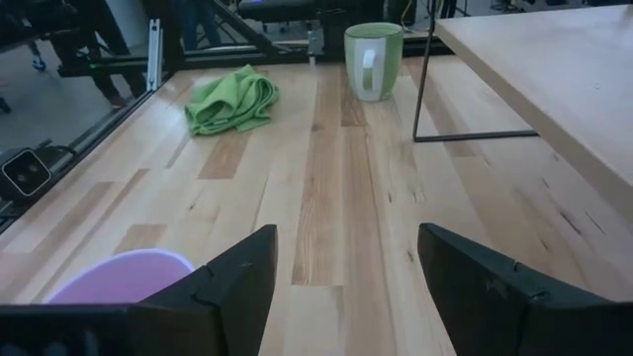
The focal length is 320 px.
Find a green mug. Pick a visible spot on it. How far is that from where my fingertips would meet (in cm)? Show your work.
Where the fingertips would meet: pixel (348, 235), depth ≈ 10.9 cm
Green mug: pixel (374, 39), depth ≈ 44.9 cm
Forward = object depth − fingertip depth = 44.9 − 10.9 = 34.0 cm
Right of the fingertips ≈ 7.0 cm
Down from the fingertips ≈ -21.8 cm
Distance = √(forward² + right² + down²) = √(34.0² + 7.0² + (-21.8)²) = 41.0 cm
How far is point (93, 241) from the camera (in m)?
0.322
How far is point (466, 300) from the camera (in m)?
0.078
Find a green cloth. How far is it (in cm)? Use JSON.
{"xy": [229, 103], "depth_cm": 46.8}
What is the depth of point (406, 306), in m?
0.249
